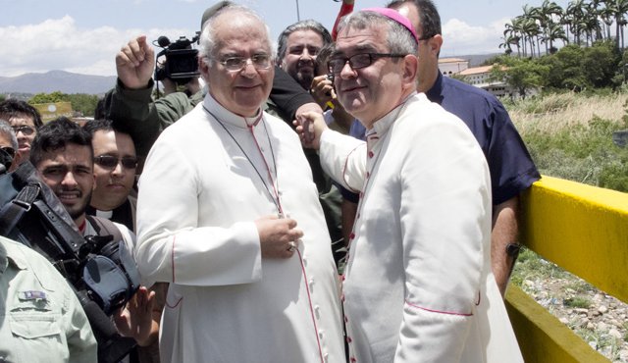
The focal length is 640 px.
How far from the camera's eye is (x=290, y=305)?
91.7 inches

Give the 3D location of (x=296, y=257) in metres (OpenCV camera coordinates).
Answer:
(-0.06, 0.28, 2.39)

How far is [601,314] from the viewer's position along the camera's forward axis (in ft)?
20.1

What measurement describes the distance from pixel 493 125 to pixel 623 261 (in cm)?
88

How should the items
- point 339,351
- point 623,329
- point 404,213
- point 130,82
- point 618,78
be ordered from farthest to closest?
point 618,78
point 623,329
point 130,82
point 339,351
point 404,213

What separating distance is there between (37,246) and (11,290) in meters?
0.38

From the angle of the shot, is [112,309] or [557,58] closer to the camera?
[112,309]

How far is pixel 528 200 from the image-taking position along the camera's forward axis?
2.56 meters

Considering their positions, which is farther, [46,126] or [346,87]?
[46,126]

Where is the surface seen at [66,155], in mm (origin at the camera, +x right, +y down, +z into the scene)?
(-1087, -114, 2812)

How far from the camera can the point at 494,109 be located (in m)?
2.63

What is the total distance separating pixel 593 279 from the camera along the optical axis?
6.77ft

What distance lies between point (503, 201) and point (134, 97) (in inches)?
68.9

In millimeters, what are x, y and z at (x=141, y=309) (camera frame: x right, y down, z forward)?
(-735, 546, 2734)

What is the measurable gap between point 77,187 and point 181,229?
2.67ft

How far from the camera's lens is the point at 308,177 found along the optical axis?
8.71ft

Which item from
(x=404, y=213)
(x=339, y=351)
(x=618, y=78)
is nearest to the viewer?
(x=404, y=213)

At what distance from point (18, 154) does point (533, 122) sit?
19548 mm

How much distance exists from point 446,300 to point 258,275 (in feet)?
2.32

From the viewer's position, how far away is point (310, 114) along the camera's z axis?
2992 mm

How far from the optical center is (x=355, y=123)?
312 cm

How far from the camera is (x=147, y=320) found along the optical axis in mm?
2742

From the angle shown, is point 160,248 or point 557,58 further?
point 557,58
